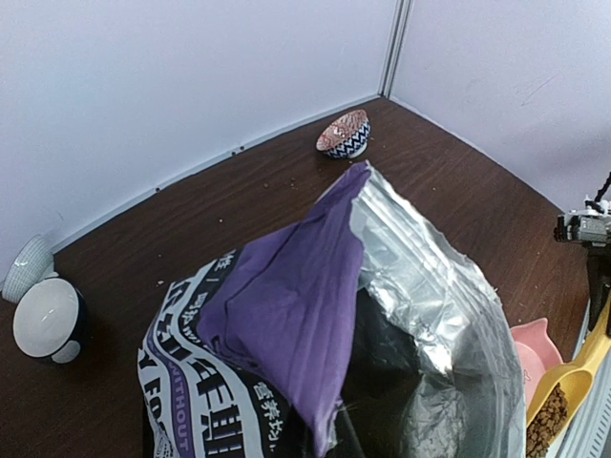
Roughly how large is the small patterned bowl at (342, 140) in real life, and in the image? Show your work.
Real span ≈ 10.4 cm
Opposite edges: (328, 156), (367, 117)
Span in the image = √((367 − 328)² + (156 − 117)²) = 55 px
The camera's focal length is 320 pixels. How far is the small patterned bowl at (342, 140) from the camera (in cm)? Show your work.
Distance from the camera = focal length × real span ÷ span in the image = 320 × 10.4 ÷ 55 = 60.5 cm
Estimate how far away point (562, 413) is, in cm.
22.5
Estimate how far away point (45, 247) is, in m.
0.353
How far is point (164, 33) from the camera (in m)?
0.386
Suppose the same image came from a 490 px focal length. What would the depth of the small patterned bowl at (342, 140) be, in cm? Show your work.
Distance from the camera = focal length × real span ÷ span in the image = 490 × 10.4 ÷ 55 = 92.7 cm
